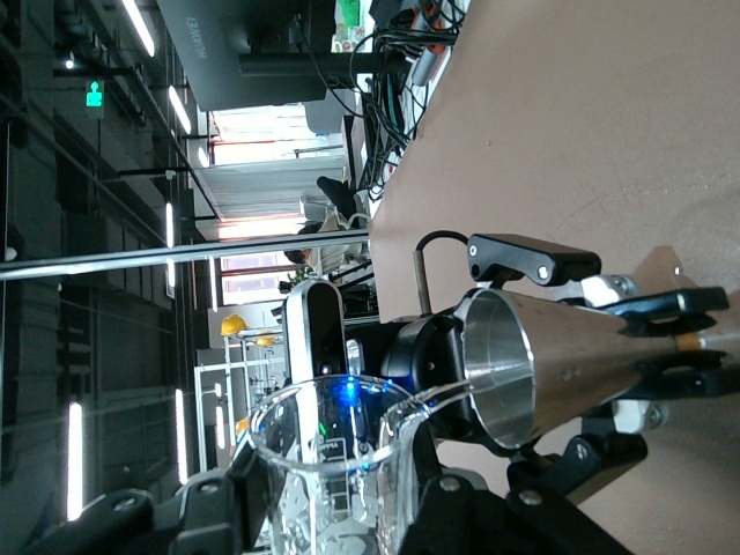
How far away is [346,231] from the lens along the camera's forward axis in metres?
1.47

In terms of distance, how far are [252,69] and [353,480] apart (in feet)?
2.95

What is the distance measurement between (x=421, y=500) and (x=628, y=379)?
0.08 meters

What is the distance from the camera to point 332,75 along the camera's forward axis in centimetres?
89.5

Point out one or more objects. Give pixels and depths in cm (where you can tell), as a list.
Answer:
- steel cup (544, 359): 12.4 cm
- beaker (337, 463)

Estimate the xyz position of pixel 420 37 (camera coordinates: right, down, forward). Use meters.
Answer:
(0.070, -0.356, 0.655)

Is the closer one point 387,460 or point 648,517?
point 387,460

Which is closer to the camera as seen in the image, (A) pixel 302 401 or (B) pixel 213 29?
(A) pixel 302 401

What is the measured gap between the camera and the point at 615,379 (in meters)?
0.14

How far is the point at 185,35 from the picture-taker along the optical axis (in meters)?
0.85

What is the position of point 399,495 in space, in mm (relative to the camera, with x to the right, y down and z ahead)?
(8, 64, 132)

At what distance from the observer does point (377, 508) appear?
129 mm

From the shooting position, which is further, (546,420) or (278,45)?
(278,45)

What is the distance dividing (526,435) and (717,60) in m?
0.26

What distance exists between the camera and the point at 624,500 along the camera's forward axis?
37.4 cm

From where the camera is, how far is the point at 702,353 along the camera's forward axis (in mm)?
146

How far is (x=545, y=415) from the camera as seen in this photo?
5.16 inches

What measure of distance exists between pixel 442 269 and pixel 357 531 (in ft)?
2.21
